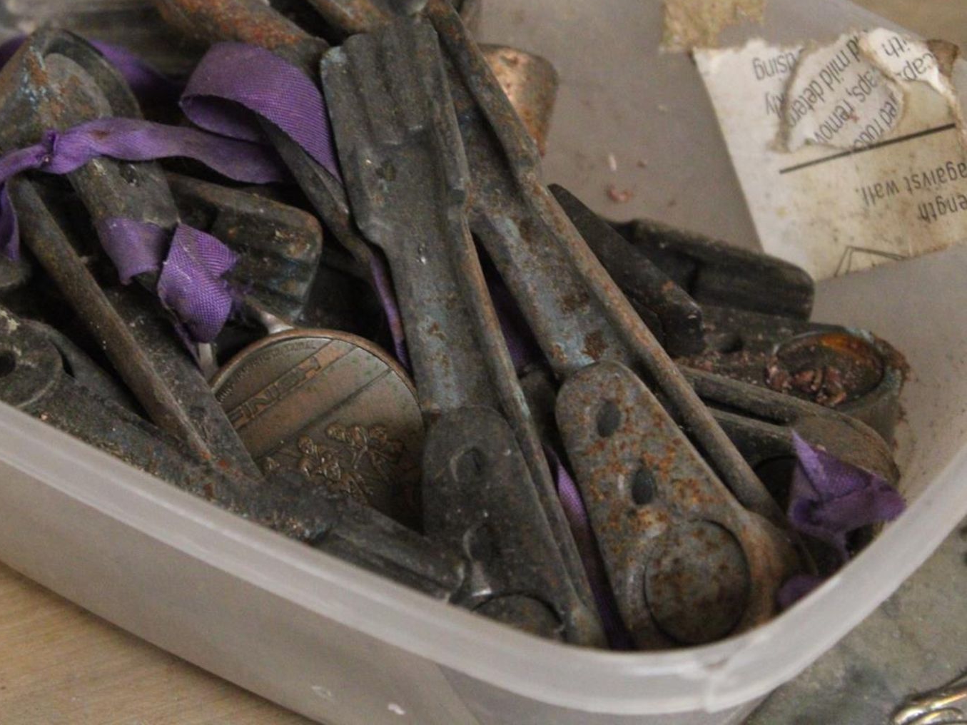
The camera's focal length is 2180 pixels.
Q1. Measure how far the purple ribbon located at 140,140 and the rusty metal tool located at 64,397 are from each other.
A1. The distance is about 2.1 inches.

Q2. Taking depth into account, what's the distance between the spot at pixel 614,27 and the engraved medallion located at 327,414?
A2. Roughly 4.9 inches in a straight line.

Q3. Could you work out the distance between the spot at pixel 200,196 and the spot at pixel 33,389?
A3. The distance is about 2.1 inches.

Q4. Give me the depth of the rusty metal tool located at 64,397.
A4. Somewhere near 14.4 inches.

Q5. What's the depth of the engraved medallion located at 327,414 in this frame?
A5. Its depth is about 15.0 inches.

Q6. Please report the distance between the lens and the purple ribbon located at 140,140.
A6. The purple ribbon located at 140,140 sits about 15.4 inches away.

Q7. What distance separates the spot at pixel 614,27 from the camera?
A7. Close to 18.0 inches.

